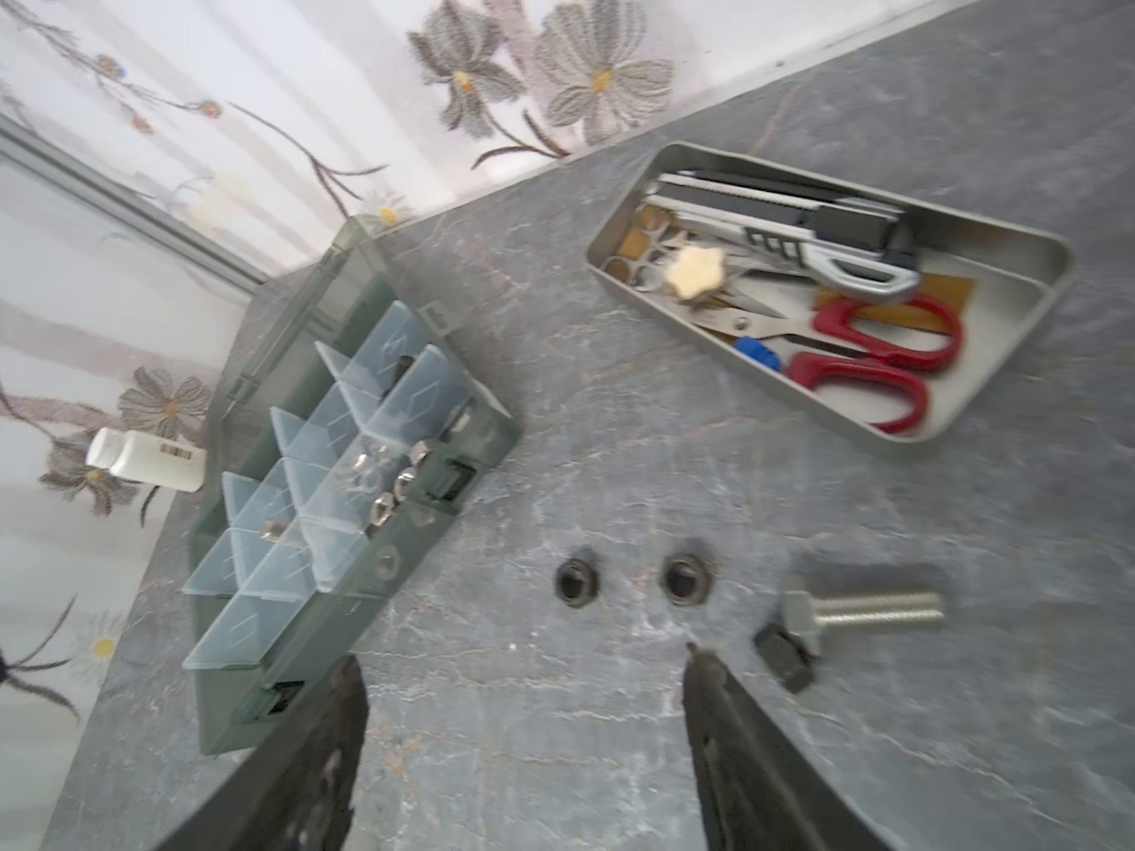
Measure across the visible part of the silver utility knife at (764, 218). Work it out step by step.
True size: about 15.0 cm
Opposite edges: (651, 184), (916, 265)
Apparent size = sqrt((916 - 651)^2 + (265 - 184)^2) = 277 px
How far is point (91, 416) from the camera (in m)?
0.597
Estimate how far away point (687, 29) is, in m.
0.320
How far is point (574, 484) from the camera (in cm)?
28.2
